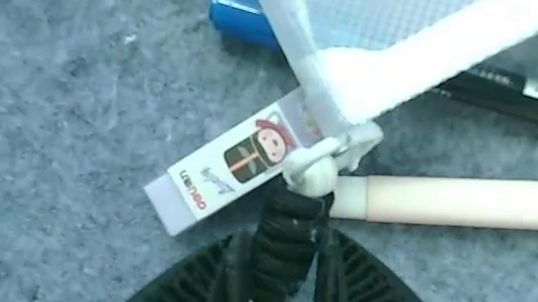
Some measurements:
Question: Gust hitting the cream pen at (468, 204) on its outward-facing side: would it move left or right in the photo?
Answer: left

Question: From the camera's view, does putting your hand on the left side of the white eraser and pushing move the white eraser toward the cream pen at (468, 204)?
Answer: yes

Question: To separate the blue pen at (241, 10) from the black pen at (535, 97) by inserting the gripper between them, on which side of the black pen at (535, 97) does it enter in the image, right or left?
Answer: left

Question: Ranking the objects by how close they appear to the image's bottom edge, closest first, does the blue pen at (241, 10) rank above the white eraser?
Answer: no

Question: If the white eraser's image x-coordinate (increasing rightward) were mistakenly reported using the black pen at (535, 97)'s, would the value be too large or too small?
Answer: too large

